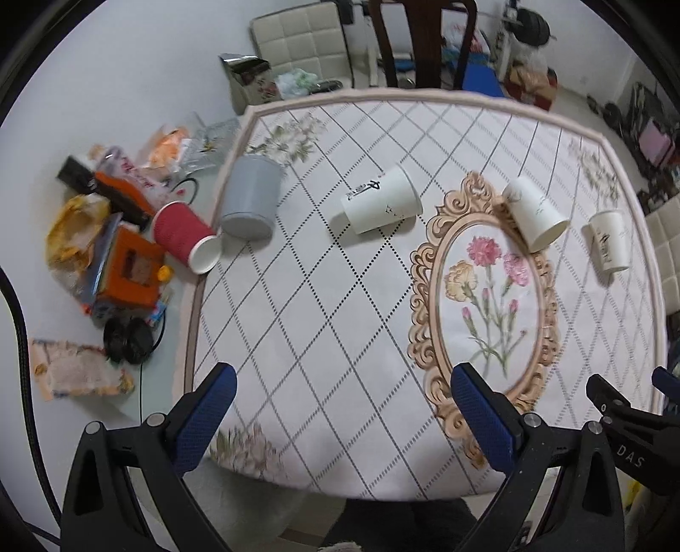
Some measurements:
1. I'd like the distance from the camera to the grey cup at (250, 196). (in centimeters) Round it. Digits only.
32
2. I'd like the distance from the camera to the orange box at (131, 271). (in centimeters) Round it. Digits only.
34
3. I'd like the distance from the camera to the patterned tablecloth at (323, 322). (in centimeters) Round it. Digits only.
33
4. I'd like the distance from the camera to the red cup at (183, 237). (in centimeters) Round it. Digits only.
33
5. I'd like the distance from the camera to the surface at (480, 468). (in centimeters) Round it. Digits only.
24
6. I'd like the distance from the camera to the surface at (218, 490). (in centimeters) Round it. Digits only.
40
